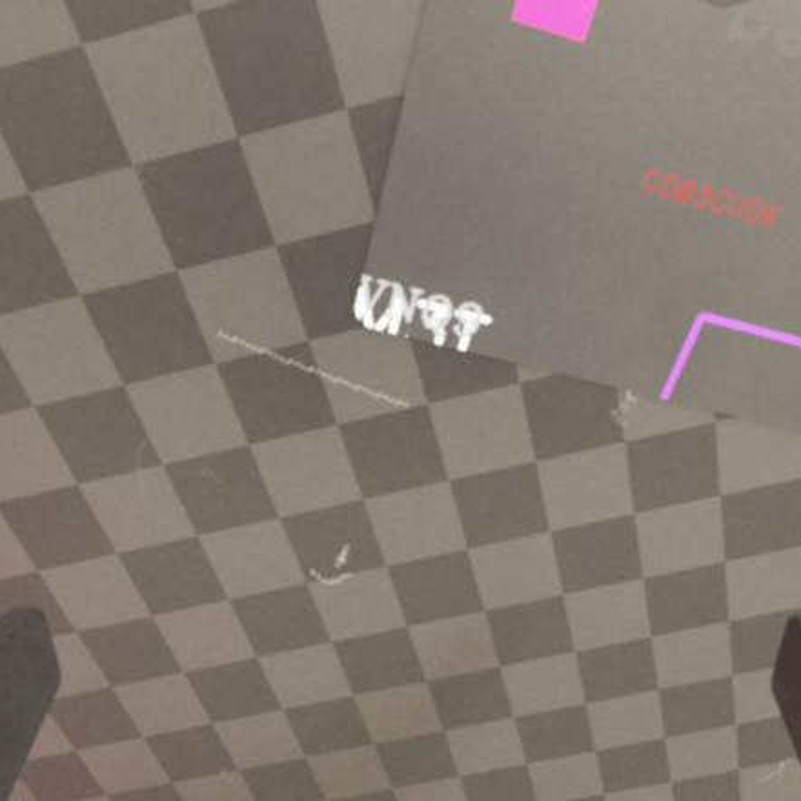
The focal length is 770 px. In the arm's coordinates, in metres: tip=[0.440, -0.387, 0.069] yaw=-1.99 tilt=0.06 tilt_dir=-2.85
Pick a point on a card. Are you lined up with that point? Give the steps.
Card: pixel (674, 202)
Going straight down, the gripper lands at: (413, 470)
Gap right in the image ≈ 0.038 m
Gap up in the image ≈ 0.045 m
Image right, in the arm's axes = (cos(yaw), sin(yaw)) = (cos(-1.99), sin(-1.99)) = (-0.407, -0.913)
Image up, in the arm's axes = (-sin(yaw), cos(yaw)) = (0.913, -0.407)
Move = gap right * image right + gap up * image up = 0.038 * (-0.407, -0.913) + 0.045 * (0.913, -0.407) = (0.026, -0.053) m
Goal = tip + move = (0.440, -0.387) + (0.026, -0.053) = (0.466, -0.440) m
Length of the move = sqrt(0.026^2 + (-0.053)^2) = 0.059 m
Lined up (within 0.02 m)? 0.059 >= 0.02, so no
